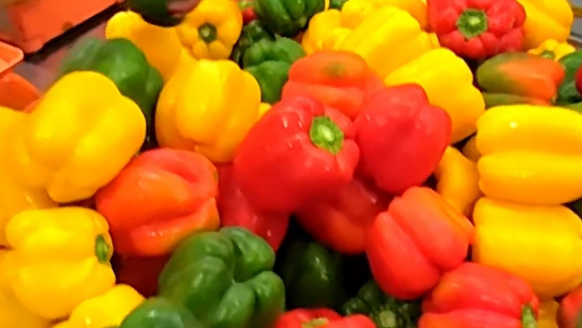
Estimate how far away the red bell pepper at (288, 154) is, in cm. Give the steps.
Endpoints: (234, 156), (359, 156)
Physical span ≈ 10.7 cm
Span in pixels = 359 − 234 = 125 px
Focal length ≈ 610 px
Distance = focal length × physical span / span in pixels = 610 × 10.7 / 125 = 52.2 cm
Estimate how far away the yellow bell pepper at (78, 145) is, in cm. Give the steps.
Endpoints: (137, 104), (47, 194)
Physical span ≈ 10.2 cm
Span in pixels = √((137 − 47)² + (194 − 104)²) = 127 px
Distance = focal length × physical span / span in pixels = 610 × 10.2 / 127 = 49.0 cm
